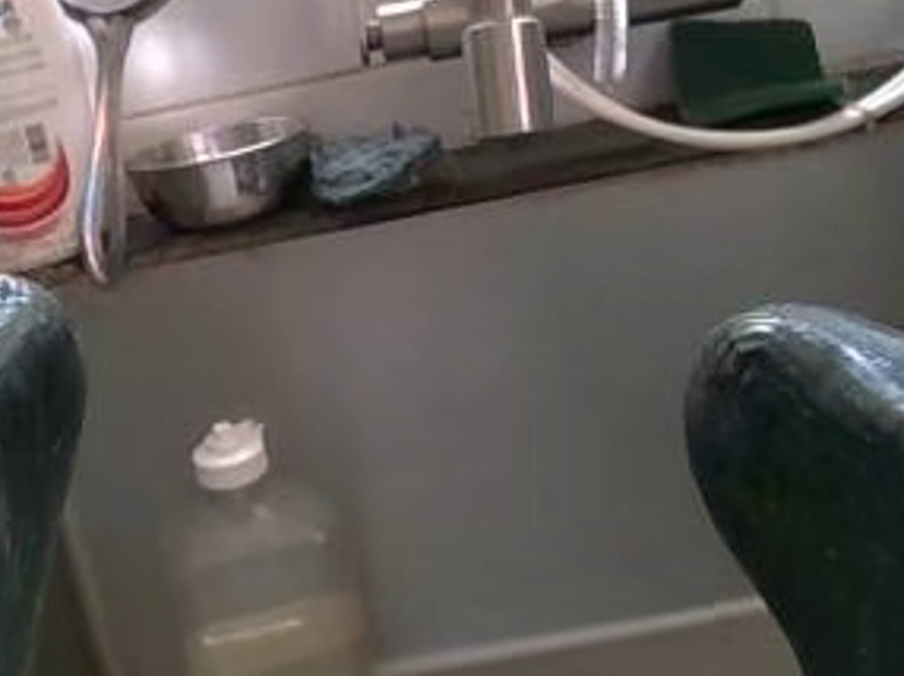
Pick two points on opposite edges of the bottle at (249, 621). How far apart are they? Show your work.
Real size ≈ 7.7 cm
Endpoints: (185, 631), (366, 603)
Size in pixels = √((366 − 185)² + (631 − 603)²) = 183 px
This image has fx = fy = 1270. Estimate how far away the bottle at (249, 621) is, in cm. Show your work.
Depth = focal length × real size ÷ size in pixels = 1270 × 7.7 ÷ 183 = 53.4 cm
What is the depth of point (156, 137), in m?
0.586
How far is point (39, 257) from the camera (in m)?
0.545
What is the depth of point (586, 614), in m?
0.588
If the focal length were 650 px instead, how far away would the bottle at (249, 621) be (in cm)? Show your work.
Depth = focal length × real size ÷ size in pixels = 650 × 7.7 ÷ 183 = 27.3 cm
